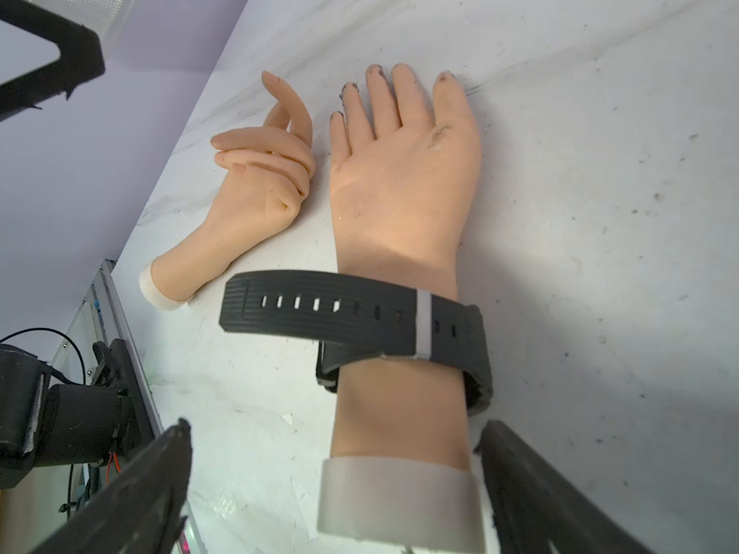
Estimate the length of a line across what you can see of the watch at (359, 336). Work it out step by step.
Real size ≈ 9.7 cm
Edges: (220, 314), (488, 357)
Size in pixels = √((488 - 220)² + (357 - 314)²) = 271 px
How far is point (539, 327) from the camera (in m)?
0.138
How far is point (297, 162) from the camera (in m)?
0.240
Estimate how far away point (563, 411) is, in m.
0.125
